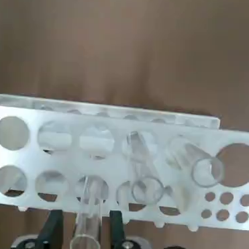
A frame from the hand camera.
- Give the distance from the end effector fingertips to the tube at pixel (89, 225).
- 1.8 centimetres
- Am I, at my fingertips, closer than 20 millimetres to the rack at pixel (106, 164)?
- no
